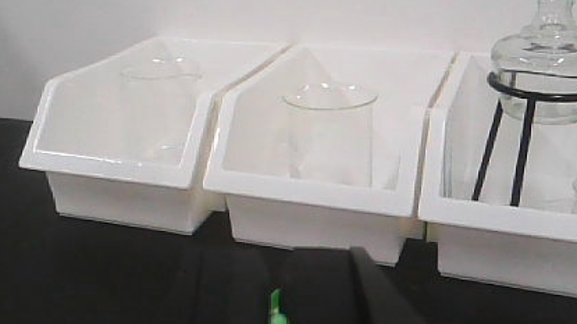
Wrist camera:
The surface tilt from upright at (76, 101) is 11°.
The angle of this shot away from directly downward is 67°.
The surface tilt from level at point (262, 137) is 72°.
